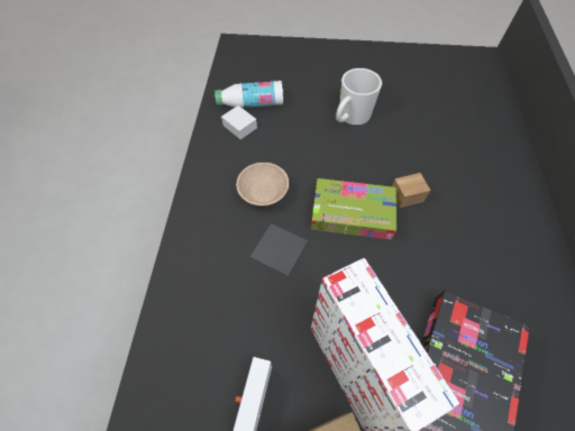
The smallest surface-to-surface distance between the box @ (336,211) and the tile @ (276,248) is 22 millimeters.
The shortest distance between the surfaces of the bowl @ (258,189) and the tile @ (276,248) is 32 millimeters.
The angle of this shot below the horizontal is 60°.
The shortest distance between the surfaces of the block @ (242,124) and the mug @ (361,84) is 155 millimeters.
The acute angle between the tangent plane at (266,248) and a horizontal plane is 0°.
